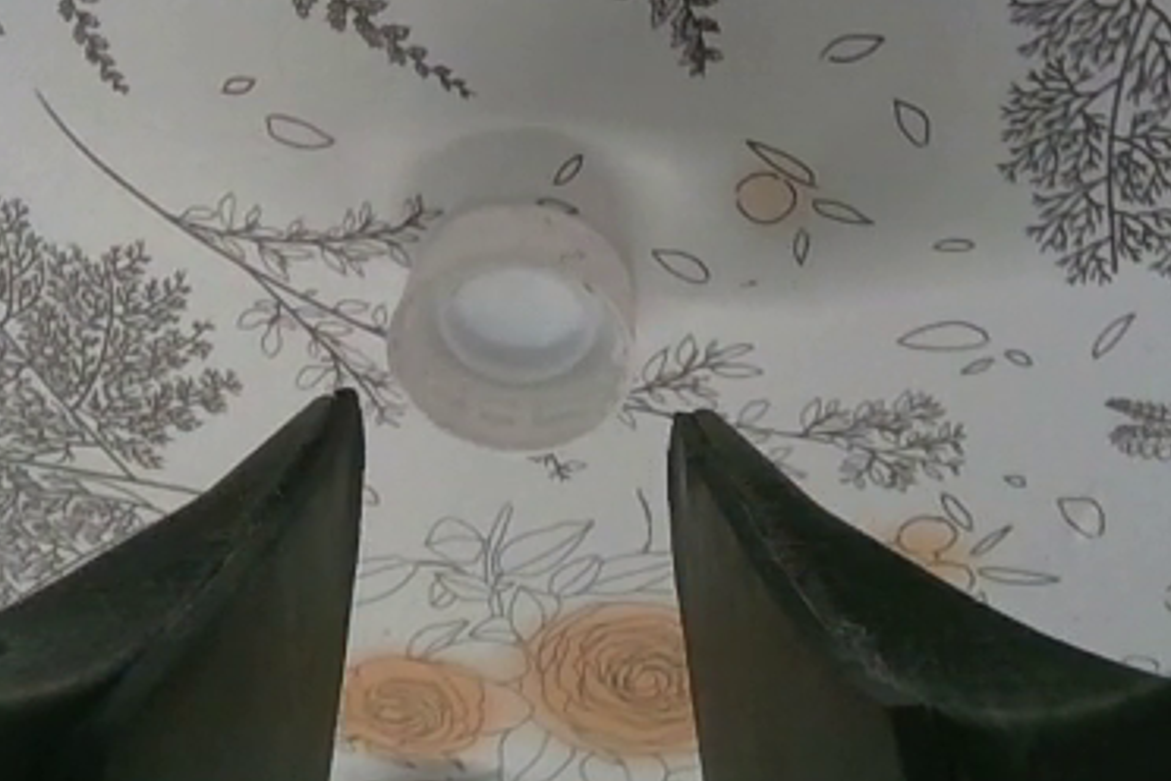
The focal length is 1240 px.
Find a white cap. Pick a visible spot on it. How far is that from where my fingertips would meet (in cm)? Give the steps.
Where the fingertips would meet: pixel (514, 428), depth ≈ 14.9 cm
White cap: pixel (511, 329), depth ≈ 15.7 cm
Ahead = object depth − fingertip depth = 15.7 − 14.9 = 0.8 cm
Right of the fingertips ≈ 0.0 cm
Down from the fingertips ≈ -1.2 cm
Total distance = √(ahead² + right² + down²) = √(0.8² + 0.0² + (-1.2)²) = 1.4 cm
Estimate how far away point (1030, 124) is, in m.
0.145
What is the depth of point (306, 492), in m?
0.110
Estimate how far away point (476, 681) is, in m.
0.209
